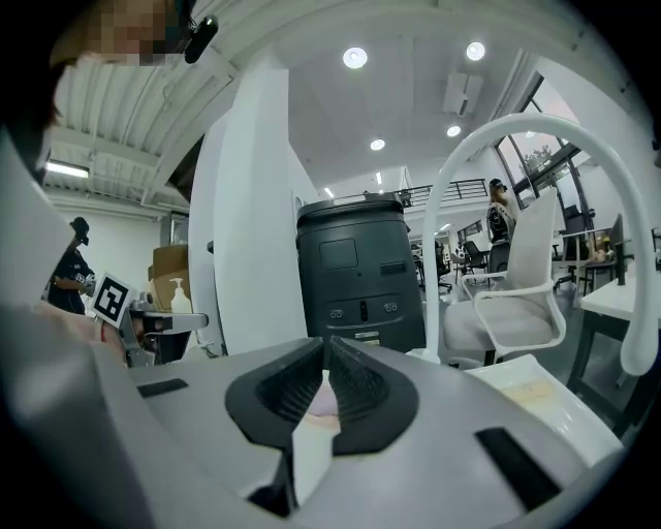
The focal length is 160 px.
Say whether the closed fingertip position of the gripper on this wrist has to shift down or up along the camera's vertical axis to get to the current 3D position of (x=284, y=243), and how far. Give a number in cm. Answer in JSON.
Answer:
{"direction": "up", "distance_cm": 14.2}

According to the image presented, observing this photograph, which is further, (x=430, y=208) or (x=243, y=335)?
(x=243, y=335)

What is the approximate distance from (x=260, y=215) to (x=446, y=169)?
51.1cm

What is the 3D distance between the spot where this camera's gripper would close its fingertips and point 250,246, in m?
0.411

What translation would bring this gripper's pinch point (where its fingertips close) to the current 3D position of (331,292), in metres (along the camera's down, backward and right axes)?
(0.063, -0.550, 0.006)

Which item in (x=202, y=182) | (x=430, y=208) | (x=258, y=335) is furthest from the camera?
(x=202, y=182)

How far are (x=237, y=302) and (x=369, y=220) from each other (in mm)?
597

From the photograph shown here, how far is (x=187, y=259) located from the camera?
104.8 cm

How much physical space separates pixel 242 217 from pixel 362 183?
177.01 inches

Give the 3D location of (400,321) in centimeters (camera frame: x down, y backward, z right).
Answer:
(23.8, -60.7, 29.3)

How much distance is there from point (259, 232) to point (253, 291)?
7.38 inches

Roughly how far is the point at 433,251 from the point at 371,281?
0.476 metres

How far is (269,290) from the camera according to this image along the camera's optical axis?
1.525ft

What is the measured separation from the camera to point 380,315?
2.026ft

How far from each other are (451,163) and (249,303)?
1.712ft

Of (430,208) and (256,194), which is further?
(256,194)

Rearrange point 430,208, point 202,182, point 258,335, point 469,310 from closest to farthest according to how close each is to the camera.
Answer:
point 430,208 → point 258,335 → point 469,310 → point 202,182

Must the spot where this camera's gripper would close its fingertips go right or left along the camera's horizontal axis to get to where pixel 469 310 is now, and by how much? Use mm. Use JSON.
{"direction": "right", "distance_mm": 635}

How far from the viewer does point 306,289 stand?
68.0cm

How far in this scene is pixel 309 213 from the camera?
64.0 centimetres

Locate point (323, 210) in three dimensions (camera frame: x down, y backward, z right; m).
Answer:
(-0.233, -0.628, -0.031)

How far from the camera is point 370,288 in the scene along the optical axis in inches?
24.87

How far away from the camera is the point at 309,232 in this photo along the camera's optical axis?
688 millimetres

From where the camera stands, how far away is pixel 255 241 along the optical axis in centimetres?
44.6

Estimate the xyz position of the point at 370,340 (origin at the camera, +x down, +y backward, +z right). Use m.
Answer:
(0.317, -0.612, 0.166)

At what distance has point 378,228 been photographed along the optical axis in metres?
0.648

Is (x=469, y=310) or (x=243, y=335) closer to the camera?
(x=243, y=335)
